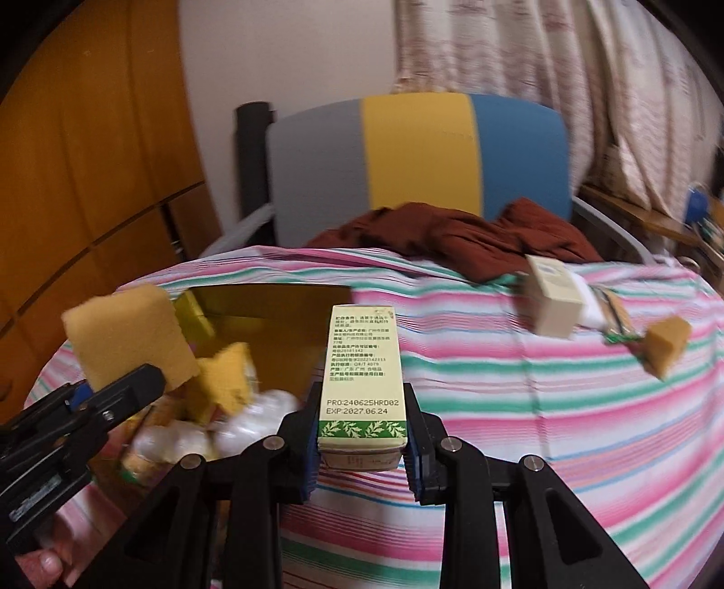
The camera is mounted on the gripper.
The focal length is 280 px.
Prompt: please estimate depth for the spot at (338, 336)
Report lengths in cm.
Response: 12.1 centimetres

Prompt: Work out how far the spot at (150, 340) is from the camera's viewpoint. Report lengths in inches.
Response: 4.8 inches

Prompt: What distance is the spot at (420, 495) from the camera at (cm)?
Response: 6.4 centimetres

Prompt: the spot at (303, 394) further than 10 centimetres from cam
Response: yes

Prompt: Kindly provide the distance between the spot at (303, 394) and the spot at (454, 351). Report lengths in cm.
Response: 14.9 centimetres

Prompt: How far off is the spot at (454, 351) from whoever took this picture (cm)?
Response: 25.9 centimetres

